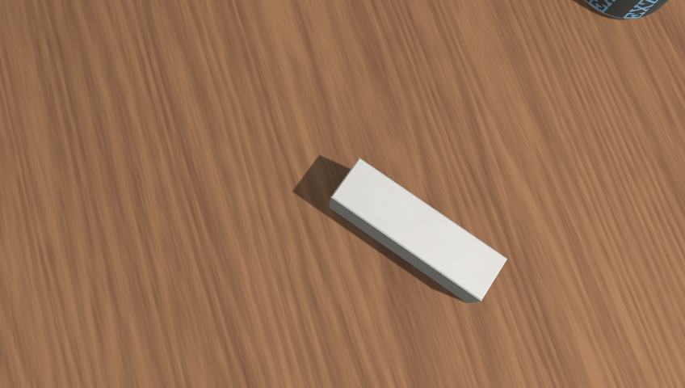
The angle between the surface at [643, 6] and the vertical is 0 deg.
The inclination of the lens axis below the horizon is 77 deg.
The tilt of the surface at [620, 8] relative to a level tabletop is 90 deg.
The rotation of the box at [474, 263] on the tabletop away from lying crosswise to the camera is 35 deg.
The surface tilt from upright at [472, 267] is 90 deg.
